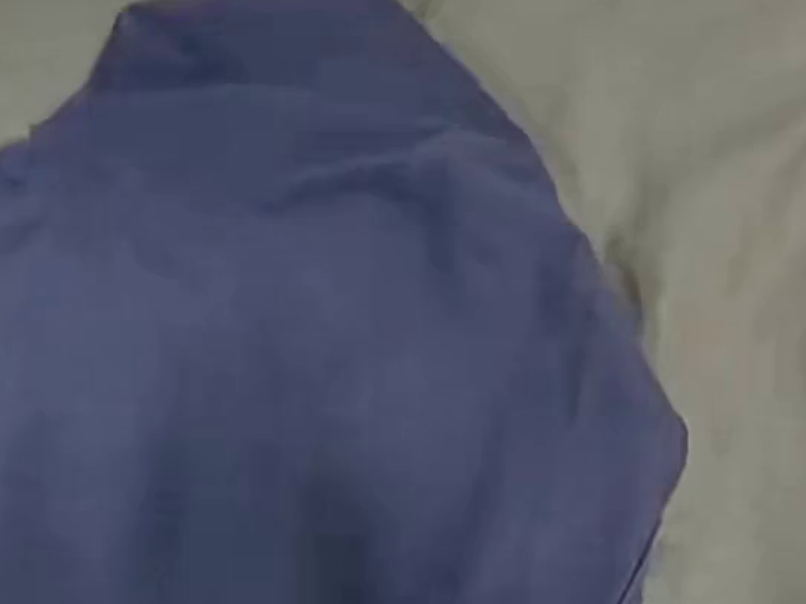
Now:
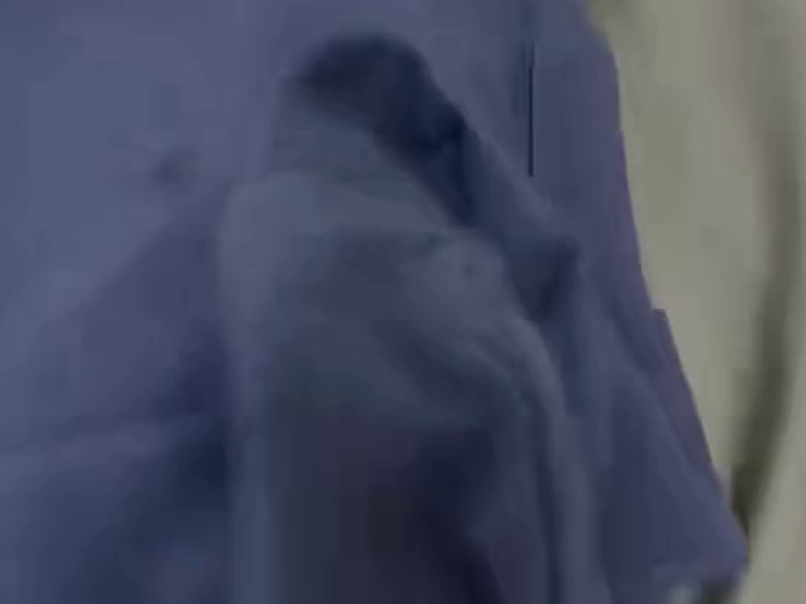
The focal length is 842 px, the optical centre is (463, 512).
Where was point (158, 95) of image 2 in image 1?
[192, 525]
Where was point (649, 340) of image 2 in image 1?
out of view
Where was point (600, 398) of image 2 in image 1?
out of view
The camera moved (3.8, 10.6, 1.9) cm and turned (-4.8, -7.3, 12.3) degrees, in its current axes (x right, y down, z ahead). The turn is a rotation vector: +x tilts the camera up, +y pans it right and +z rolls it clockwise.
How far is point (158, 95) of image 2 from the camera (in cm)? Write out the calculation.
Same point in image 1: (192, 525)
Lens distortion: too large to triangulate
Depth by eye ~ 19.3 cm
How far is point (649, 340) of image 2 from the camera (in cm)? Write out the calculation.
Same point in image 1: out of view, so can't triangulate
Depth by eye ~ 13.5 cm
